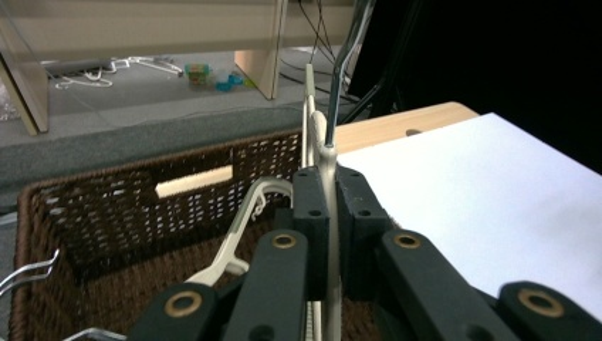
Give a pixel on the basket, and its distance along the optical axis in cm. [128, 206], 29 centimeters
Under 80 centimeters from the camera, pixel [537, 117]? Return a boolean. false
